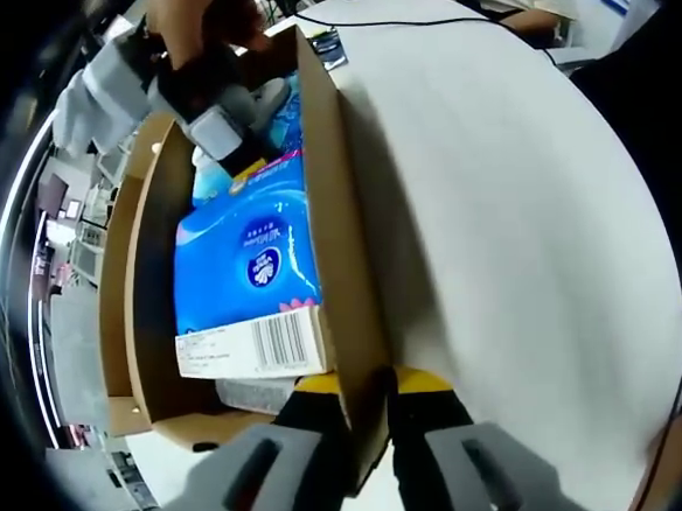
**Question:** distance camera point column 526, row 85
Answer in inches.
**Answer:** The camera is 5.3 in from point column 526, row 85.

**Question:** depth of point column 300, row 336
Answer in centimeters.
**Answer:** 9.4 cm, roughly.

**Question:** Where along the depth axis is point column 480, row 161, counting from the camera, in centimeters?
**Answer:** Roughly 14.3 cm.

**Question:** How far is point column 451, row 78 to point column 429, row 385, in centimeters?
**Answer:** 24.0 cm or so.

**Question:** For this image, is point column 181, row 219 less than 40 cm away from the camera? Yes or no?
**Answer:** yes

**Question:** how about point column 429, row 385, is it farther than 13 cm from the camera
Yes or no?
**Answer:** no

